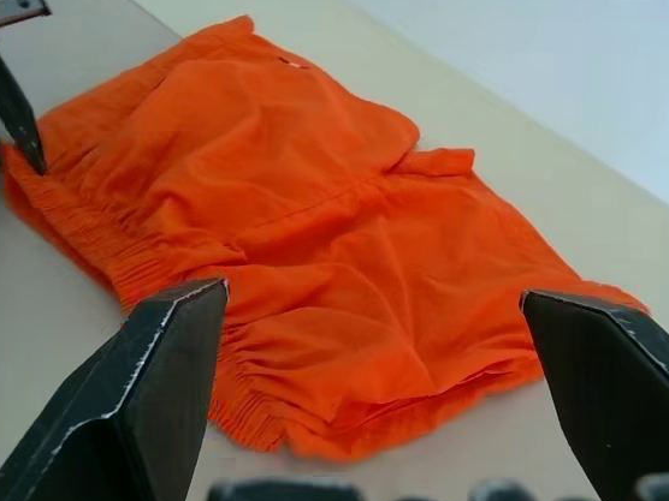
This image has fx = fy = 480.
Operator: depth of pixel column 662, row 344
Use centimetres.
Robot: 6.5 cm
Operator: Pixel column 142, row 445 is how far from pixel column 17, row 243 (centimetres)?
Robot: 27.5 cm
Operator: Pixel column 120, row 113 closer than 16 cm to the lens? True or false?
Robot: false
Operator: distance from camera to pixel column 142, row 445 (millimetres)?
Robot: 59 mm
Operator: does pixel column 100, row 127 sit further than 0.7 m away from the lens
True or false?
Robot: false
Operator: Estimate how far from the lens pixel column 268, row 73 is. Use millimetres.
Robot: 415 mm
